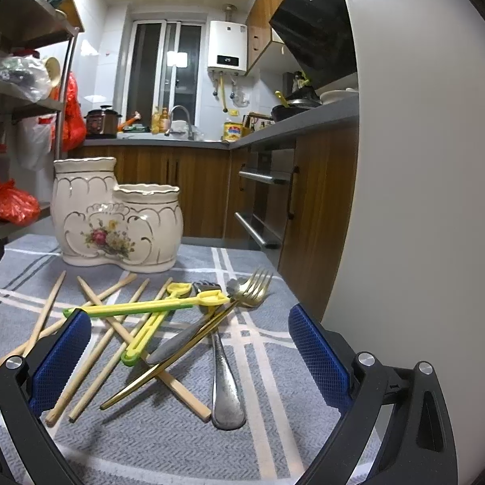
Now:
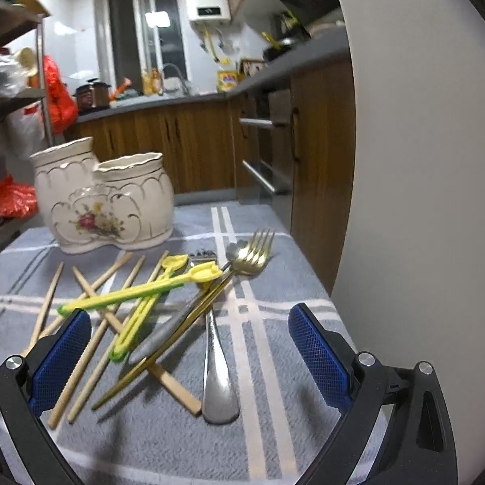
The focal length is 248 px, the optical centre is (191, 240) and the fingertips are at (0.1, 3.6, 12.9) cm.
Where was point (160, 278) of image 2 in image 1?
[168, 298]
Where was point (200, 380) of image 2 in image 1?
[207, 390]
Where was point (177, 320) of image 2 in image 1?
[187, 335]
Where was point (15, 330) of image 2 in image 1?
[12, 323]
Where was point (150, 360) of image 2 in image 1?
[160, 368]
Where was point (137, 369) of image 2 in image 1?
[149, 374]
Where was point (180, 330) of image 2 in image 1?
[190, 344]
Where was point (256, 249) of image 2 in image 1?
[255, 285]
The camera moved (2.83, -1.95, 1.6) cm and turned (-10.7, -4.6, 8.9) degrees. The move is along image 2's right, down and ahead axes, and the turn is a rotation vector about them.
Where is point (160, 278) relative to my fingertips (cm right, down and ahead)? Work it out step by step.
Match in image 1: (168, 298)
Lens distortion: small
With the camera's turn undone = (168, 298) rotated by (10.7, 4.6, -8.9) degrees = (194, 252)
Shift in x = 194 − 160 = 34 px
Pixels from centre = 194 − 191 = 3 px
Depth = (focal length × move right − pixels from centre × move ahead) ÷ shift = (248 × 2.83 − 3 × 1.6) ÷ 34 = (701.84 − 4.8) ÷ 34 = 697.04 ÷ 34 = 20.5 cm
Right of the camera = (x − centre x) × depth ÷ focal length = (160 − 191) × 20.5 ÷ 248 = -2.6 cm
Down from the camera = (y − centre y) × depth ÷ focal length = (278 − 240) × 20.5 ÷ 248 = 3.1 cm
Offset = (right, down, depth) − fingertips = (-2.6, 3.1, 20.5) − (0.1, 3.6, 12.9) = (-2.7, -0.5, 7.6) cm
Between the fingers? no
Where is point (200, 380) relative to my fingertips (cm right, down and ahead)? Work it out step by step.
Match in image 1: (207, 390)
Lens distortion: large, but it mostly cancels out here
With the camera's turn undone = (207, 390) rotated by (10.7, 4.6, -8.9) degrees = (243, 329)
Shift in y = 329 − 380 = -51 px
Pixels from centre = 329 − 240 = 89 px
Depth = (focal length × move down − pixels from centre × move ahead) ÷ shift = (248 × (-1.95) − 89 × 1.6) ÷ (-51) = (-483.6 − 142.4) ÷ (-51) = -626 ÷ (-51) = 12.3 cm
Right of the camera ≈ 0.5 cm
Down from the camera ≈ 7.9 cm
Offset = (right, down, depth) − fingertips = (0.5, 7.9, 12.3) − (0.1, 3.6, 12.9) = (0.4, 4.3, -0.6) cm
Between the fingers? no
